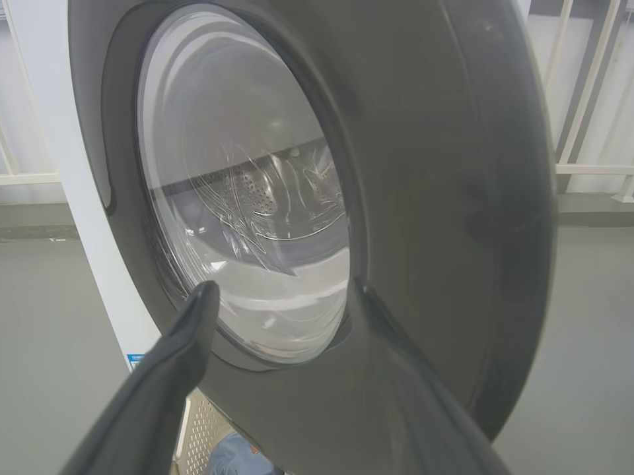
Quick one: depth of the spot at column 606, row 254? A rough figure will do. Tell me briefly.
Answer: Looks like 118 centimeters.
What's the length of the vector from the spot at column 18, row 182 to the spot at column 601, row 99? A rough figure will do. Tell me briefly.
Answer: Roughly 218 centimeters in a straight line.
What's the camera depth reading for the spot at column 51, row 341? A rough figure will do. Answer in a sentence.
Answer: That's 74 centimeters.
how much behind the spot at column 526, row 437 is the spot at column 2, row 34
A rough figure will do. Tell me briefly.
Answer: By about 31 centimeters.
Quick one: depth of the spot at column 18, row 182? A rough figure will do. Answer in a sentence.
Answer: It's roughly 112 centimeters from the lens.
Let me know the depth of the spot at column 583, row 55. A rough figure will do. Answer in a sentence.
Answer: The camera is 115 centimeters from the spot at column 583, row 55.
